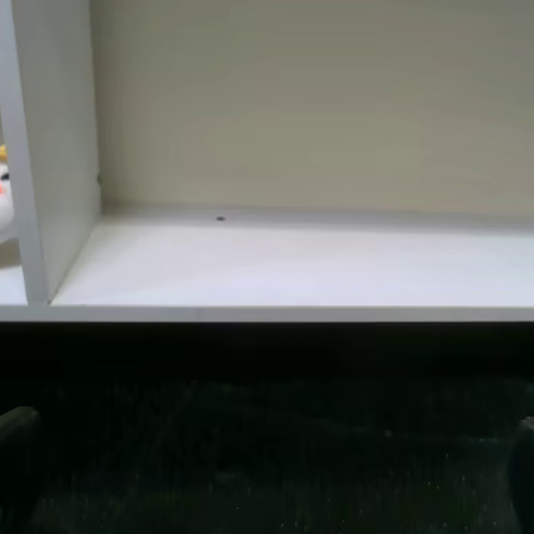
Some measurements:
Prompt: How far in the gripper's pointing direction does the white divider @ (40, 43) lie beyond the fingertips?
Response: 228 millimetres in the pointing direction.

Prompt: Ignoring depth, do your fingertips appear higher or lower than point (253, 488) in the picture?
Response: The fingertips are higher in the picture.

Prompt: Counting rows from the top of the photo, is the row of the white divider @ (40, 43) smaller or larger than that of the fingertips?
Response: The row number is smaller for the white divider @ (40, 43).

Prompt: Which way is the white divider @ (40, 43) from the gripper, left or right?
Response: Left, judging by the image.

